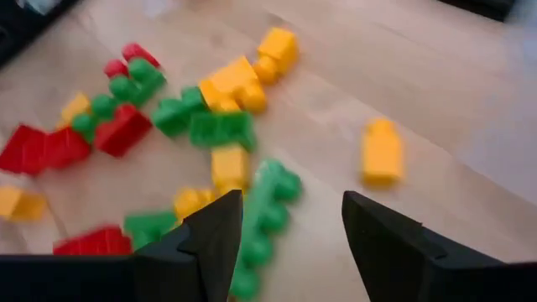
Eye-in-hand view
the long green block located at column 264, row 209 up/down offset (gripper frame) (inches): 3.0 down
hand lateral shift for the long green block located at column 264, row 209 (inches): 0.6 to the left
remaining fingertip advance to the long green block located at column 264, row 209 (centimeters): 11.2
